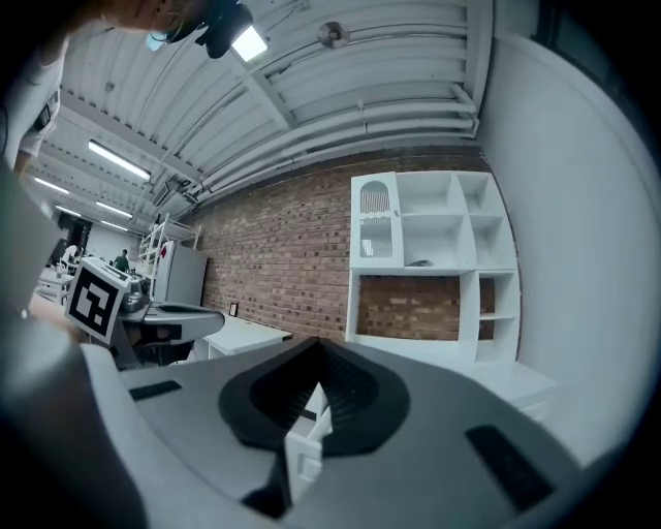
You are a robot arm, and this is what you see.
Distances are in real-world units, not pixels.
> Determine the distance from the spot at pixel 210,173 to the spot at pixel 310,241.
2.33 metres.
> What depth does the camera see the spot at pixel 210,173 at?
2.06 metres.
> Looking at this photo, what's the depth of the spot at pixel 182,221?
2.79 metres.
> Which is closer to the camera if you compare the spot at pixel 188,207 and the spot at pixel 221,289?
The spot at pixel 221,289.
> Is the spot at pixel 343,299 farther from the camera than the spot at pixel 256,206, or is it the other way around?
The spot at pixel 256,206.
> How far is the spot at pixel 310,241 from where the picture was taken?
1.41 metres.
> Estimate the real-world distance between the spot at pixel 221,289 and the spot at pixel 256,206.
1.14 metres.
